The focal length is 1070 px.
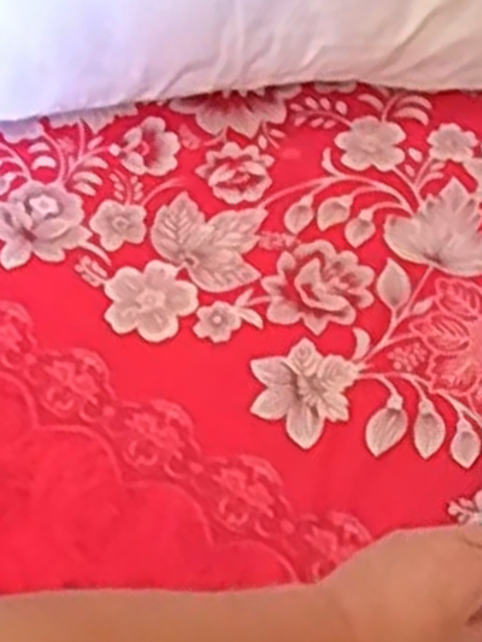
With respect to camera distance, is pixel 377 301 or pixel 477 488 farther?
pixel 377 301

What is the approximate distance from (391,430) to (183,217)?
0.24 metres

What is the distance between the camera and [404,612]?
54.0 centimetres

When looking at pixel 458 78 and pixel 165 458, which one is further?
pixel 458 78

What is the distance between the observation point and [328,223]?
867 millimetres

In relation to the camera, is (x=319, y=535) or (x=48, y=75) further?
(x=48, y=75)

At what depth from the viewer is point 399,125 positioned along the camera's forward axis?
919 mm

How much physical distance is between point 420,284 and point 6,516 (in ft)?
1.15

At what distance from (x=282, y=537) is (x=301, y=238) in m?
0.25

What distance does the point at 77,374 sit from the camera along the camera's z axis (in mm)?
779

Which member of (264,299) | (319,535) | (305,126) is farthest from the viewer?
(305,126)

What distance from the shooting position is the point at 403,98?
0.93 metres

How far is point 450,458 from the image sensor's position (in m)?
0.76

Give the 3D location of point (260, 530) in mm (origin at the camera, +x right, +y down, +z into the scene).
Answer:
(13, 136, 728)

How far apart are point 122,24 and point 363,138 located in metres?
0.23

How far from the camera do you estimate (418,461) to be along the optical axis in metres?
0.76

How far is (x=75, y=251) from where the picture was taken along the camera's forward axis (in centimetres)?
84.3

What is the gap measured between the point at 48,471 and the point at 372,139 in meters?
0.39

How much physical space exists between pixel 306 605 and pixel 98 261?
39.7 centimetres

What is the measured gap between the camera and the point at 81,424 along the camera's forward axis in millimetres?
757

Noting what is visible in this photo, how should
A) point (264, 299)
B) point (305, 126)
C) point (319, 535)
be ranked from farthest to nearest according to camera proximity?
point (305, 126) > point (264, 299) > point (319, 535)

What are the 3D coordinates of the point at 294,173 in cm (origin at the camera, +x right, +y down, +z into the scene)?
(4.5, -12.4, 89.3)

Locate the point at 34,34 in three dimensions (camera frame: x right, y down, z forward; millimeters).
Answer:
(-165, -228, 834)
